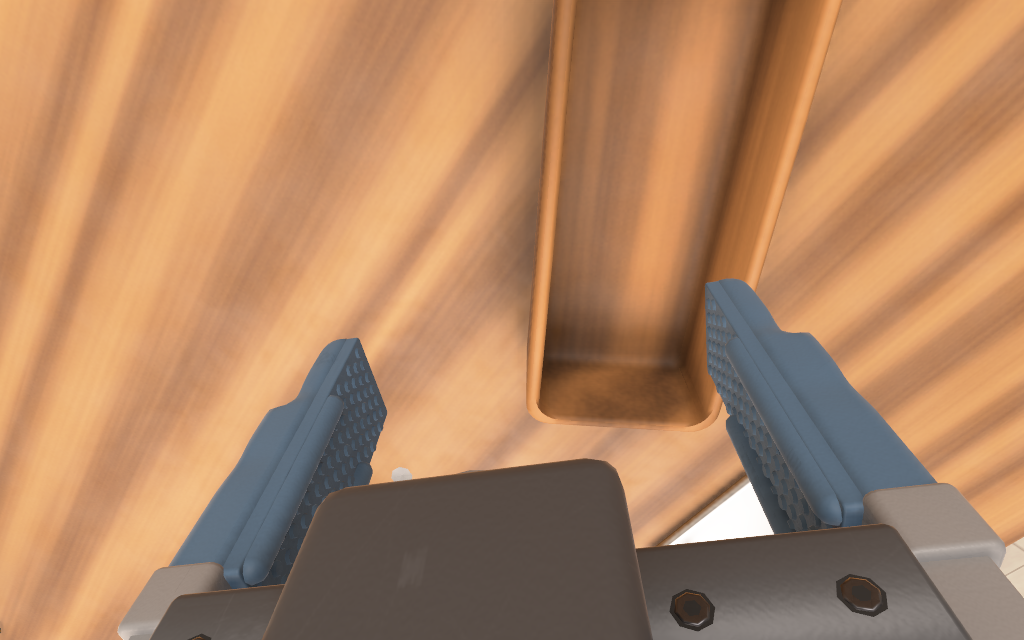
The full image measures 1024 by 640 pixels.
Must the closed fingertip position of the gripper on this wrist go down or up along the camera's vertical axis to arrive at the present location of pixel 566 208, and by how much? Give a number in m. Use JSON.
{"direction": "up", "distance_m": 0.062}

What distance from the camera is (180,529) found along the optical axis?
38.8 centimetres

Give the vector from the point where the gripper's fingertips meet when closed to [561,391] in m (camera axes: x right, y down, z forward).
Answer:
(0.018, 0.027, 0.119)

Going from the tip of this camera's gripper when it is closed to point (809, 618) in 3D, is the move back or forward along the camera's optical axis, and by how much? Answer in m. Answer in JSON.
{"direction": "back", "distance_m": 0.099}

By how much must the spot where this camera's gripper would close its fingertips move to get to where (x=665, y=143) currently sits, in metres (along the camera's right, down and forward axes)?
(0.062, -0.087, 0.088)

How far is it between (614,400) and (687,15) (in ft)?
0.56

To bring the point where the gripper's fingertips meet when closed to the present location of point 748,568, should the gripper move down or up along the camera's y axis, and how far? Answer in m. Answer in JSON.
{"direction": "down", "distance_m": 0.020}

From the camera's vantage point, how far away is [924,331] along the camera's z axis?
29.4cm

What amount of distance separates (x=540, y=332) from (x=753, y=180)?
105mm

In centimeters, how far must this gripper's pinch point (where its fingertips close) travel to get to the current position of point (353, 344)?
5.0

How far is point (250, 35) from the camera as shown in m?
0.23

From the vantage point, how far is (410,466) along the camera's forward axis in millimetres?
353

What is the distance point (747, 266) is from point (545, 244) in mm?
82

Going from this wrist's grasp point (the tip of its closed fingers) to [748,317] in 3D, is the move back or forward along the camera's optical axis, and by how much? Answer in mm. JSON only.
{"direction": "back", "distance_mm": 31}

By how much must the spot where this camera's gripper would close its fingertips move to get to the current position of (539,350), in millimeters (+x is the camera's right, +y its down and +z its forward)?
(6, 4, 84)

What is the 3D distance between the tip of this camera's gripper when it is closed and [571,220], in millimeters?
123

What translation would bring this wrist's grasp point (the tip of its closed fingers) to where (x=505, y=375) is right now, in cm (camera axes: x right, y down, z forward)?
(-1.0, 2.2, 15.8)

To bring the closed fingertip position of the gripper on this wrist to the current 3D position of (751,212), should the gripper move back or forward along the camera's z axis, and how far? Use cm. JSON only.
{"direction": "forward", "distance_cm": 6.4}

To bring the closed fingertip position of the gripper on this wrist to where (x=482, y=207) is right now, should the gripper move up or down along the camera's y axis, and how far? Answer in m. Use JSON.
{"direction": "up", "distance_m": 0.063}

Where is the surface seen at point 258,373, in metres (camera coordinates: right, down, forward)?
(-0.146, 0.031, 0.320)
